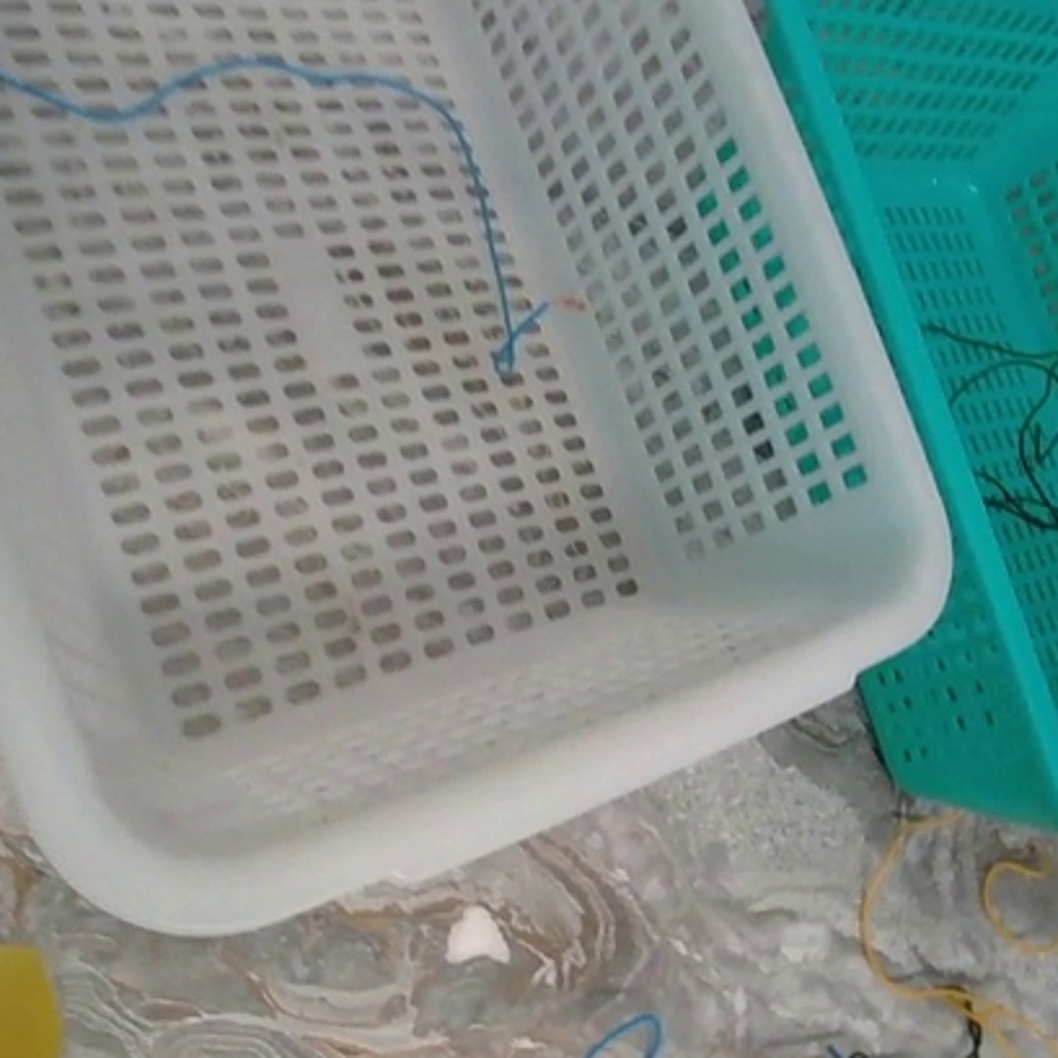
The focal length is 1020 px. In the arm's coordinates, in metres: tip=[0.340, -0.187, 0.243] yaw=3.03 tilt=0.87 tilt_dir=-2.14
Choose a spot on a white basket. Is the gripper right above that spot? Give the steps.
White basket: pixel (329, 609)
Going straight down, the gripper lands at: (191, 962)
Gap right in the image ≈ 0.030 m
Gap up in the image ≈ 0.106 m
Image right, in the arm's axes = (cos(yaw), sin(yaw)) = (cos(3.03), sin(3.03)) = (-0.994, 0.111)
Image up, in the arm's axes = (-sin(yaw), cos(yaw)) = (-0.111, -0.994)
Move = gap right × image right + gap up × image up = 0.030 × (-0.994, 0.111) + 0.106 × (-0.111, -0.994) = (-0.042, -0.102) m
Target = tip + move = (0.340, -0.187) + (-0.042, -0.102) = (0.298, -0.289) m
Distance to move = √((-0.042)² + (-0.102)²) = 0.110 m
Lined up (within 0.02 m)? 0.110 ≥ 0.02, so no
